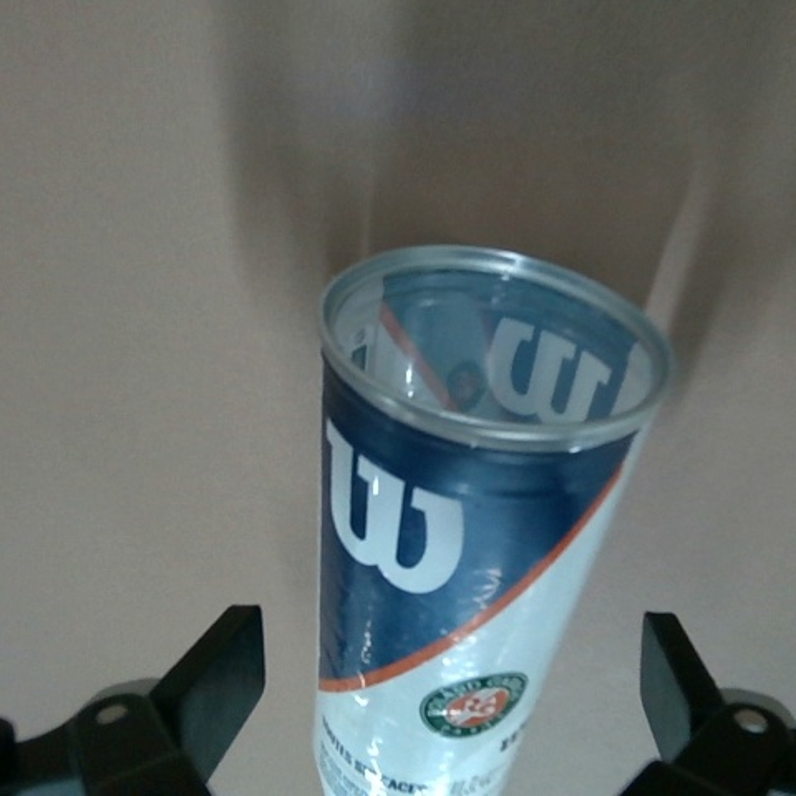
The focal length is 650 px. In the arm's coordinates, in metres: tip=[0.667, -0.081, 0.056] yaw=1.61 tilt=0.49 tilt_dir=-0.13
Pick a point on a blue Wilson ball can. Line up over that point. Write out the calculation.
Blue Wilson ball can: at (495, 382)
Spot straight below the gripper: (454, 648)
Gap right in the image: about 0.007 m
Gap up in the image: about 0.051 m
Image right, in the arm's axes = (cos(yaw), sin(yaw)) = (cos(1.61), sin(1.61)) = (-0.039, 0.999)
Image up, in the arm's axes = (-sin(yaw), cos(yaw)) = (-0.999, -0.039)
Move = gap right * image right + gap up * image up = 0.007 * (-0.039, 0.999) + 0.051 * (-0.999, -0.039) = (-0.051, 0.005) m
New position = tip + move = (0.667, -0.081) + (-0.051, 0.005) = (0.616, -0.076) m
Length of the move = sqrt((-0.051)^2 + 0.005^2) = 0.051 m
Already lined up (within 0.02 m)? 0.051 >= 0.02, so no
